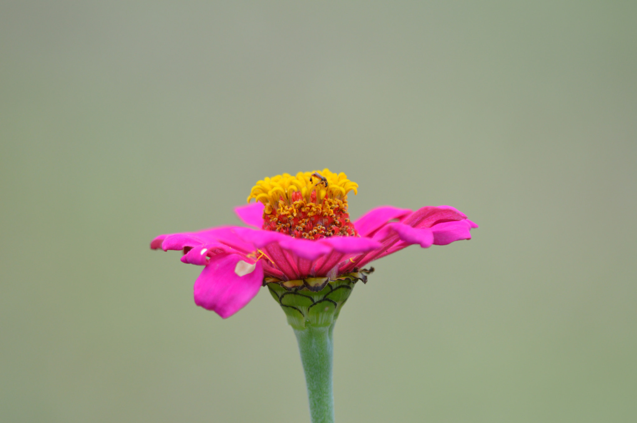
Question: Depth reading at the pink petal located at (205, 238)?
a) 0.128 meters
b) 0.064 meters
Answer: a) 0.128 meters

Question: Let me check the distance from the flower center located at (306, 204) to the spot at (348, 271).
Answer: 0.015 meters

Question: I'd like to know the distance between the pink flower located at (303, 238) and the green stem located at (317, 370).
a) 0.058 meters
b) 0.024 meters
c) 0.038 meters
Answer: b) 0.024 meters

Question: please estimate depth for the pink flower located at (303, 238)
a) 0.062 meters
b) 0.127 meters
Answer: b) 0.127 meters

Question: What's the camera depth reading for the spot at (348, 271)?
a) 0.063 meters
b) 0.245 meters
c) 0.485 meters
d) 0.124 meters
Answer: d) 0.124 meters

Question: please estimate depth for the flower center located at (306, 204)
a) 0.084 meters
b) 0.128 meters
Answer: b) 0.128 meters

